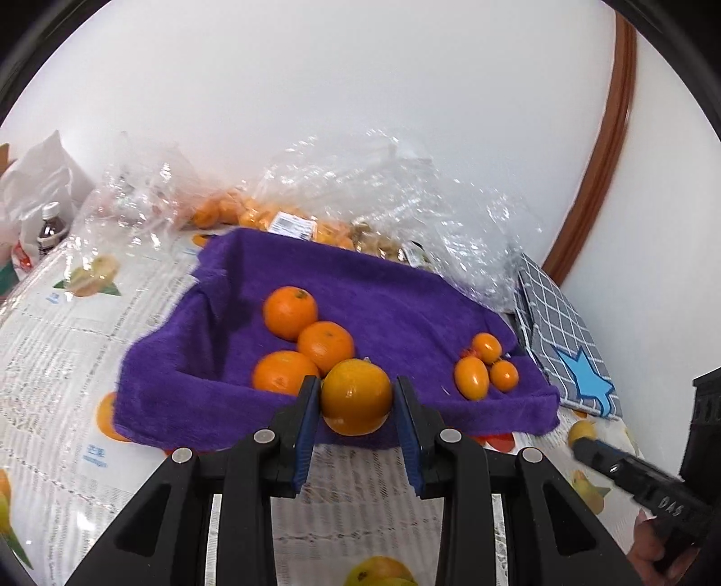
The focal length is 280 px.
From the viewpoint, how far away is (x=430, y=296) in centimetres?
35.1

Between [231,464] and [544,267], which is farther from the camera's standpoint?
[544,267]

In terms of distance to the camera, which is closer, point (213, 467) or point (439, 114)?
point (213, 467)

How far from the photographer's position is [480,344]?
0.277 metres

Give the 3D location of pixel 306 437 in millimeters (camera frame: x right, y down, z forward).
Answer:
(-16, 40, 82)

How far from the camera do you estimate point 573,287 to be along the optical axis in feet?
1.831

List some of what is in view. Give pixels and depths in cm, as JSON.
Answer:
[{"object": "purple towel", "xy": [387, 297], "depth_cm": 32.4}]

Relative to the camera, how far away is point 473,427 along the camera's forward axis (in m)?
0.190

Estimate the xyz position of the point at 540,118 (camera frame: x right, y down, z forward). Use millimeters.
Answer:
(398, -420, 387)

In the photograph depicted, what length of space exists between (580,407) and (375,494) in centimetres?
31.4

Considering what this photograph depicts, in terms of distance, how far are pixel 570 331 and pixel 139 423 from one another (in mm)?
593

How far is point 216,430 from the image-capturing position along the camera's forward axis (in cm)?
12.9

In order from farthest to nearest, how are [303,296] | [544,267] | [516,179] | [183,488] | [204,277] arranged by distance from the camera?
[544,267] → [516,179] → [303,296] → [204,277] → [183,488]

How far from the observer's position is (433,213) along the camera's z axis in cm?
38.3

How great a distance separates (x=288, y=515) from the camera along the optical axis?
115 millimetres

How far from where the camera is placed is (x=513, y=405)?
0.196m

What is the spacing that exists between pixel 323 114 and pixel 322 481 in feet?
1.554

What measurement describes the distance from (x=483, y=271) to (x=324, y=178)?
0.273m
